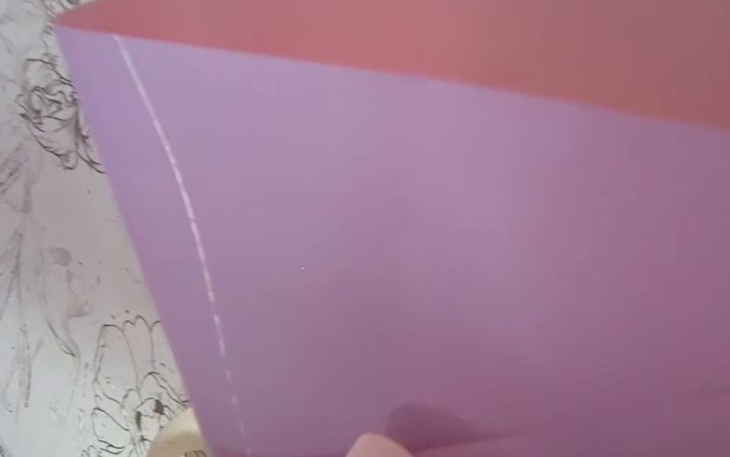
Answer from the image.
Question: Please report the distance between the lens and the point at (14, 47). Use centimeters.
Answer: 28 cm

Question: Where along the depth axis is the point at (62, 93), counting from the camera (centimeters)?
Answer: 26 cm

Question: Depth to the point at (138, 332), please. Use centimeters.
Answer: 24 cm

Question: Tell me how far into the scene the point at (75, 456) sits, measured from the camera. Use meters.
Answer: 0.29 m

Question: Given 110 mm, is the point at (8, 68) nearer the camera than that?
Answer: no

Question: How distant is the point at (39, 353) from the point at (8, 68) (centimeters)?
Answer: 13 cm

